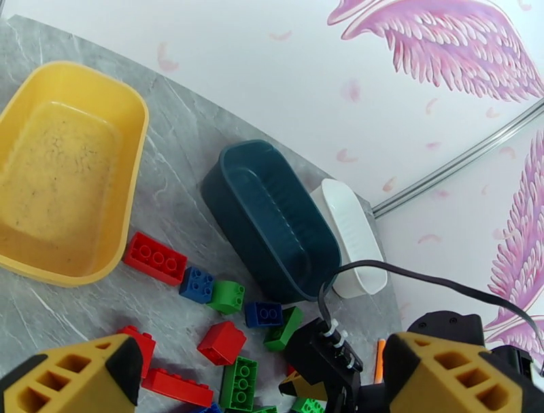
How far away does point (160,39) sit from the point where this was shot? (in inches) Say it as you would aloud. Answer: Fifteen inches
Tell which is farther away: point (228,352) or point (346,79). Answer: Point (346,79)
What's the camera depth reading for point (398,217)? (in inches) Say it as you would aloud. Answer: Thirty-four inches
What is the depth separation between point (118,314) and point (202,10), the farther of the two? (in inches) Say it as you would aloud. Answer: Five inches
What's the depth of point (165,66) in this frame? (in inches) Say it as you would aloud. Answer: Seventeen inches
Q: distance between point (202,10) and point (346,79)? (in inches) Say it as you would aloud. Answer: Twelve inches
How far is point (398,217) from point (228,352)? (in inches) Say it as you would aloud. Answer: Thirty inches
